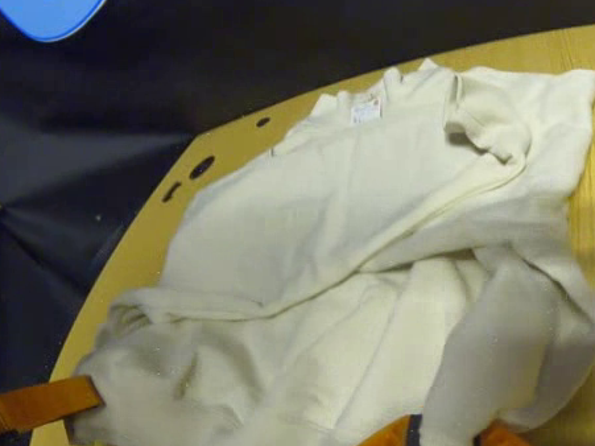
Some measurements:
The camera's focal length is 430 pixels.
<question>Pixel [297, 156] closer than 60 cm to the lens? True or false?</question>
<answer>True.</answer>
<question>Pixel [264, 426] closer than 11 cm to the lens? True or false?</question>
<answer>False.</answer>
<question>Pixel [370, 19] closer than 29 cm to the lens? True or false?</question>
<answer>False.</answer>
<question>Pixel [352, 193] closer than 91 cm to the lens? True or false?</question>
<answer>True.</answer>
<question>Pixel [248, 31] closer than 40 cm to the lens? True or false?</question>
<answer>False.</answer>
